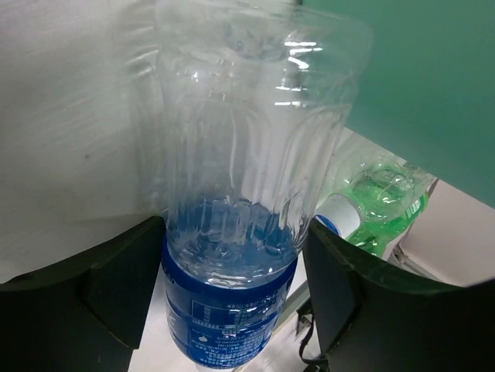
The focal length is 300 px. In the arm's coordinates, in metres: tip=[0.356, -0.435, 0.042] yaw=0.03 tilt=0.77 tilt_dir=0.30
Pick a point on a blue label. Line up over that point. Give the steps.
Blue label: pixel (220, 325)
Going straight down, the gripper lands at: (230, 223)
Offset right in the picture ≈ -0.032 m
Offset up in the picture ≈ -0.016 m
Picture right, in the arm's axes = (cos(yaw), sin(yaw)) = (cos(0.03), sin(0.03)) = (1.000, 0.030)
Picture up, in the arm's axes = (-sin(yaw), cos(yaw)) = (-0.030, 1.000)
Move = offset right * picture right + offset up * picture up = -0.032 * (1.000, 0.030) + (-0.016) * (-0.030, 1.000) = (-0.032, -0.017) m
Goal = tip + move = (0.356, -0.435) + (-0.032, -0.017) = (0.324, -0.452) m
Distance to move = sqrt((-0.032)^2 + (-0.017)^2) = 0.036 m
Lined up before the move (within 0.02 m)? 0.036 >= 0.02, so no
